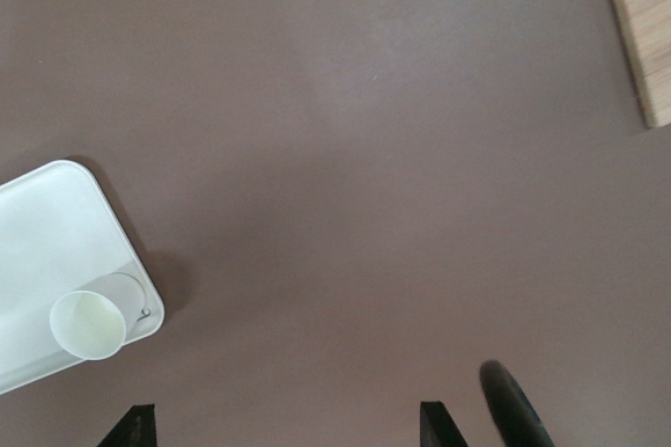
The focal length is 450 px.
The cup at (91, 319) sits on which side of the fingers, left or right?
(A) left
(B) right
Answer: (A)
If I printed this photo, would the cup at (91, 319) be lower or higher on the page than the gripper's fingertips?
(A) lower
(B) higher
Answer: (B)
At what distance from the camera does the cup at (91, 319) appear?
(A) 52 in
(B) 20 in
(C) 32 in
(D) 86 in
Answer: (B)
